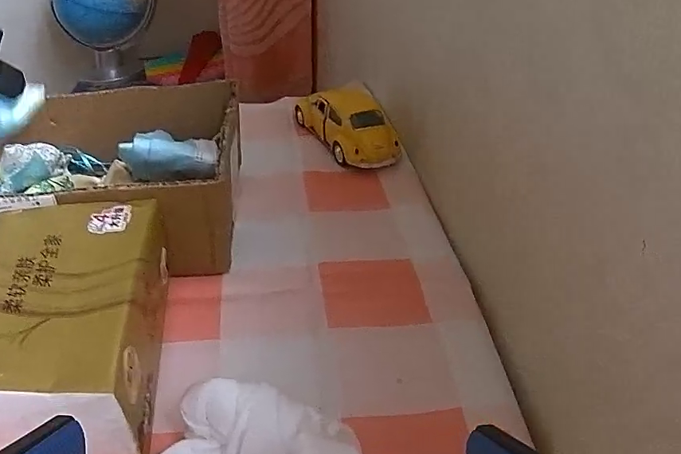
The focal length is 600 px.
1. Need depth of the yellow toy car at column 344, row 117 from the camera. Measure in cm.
42.7 centimeters
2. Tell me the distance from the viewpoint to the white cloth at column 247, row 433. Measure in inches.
8.5 inches
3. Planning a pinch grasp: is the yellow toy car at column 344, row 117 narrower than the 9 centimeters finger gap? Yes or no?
yes
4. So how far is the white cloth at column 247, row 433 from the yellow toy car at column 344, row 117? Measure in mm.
284 millimeters
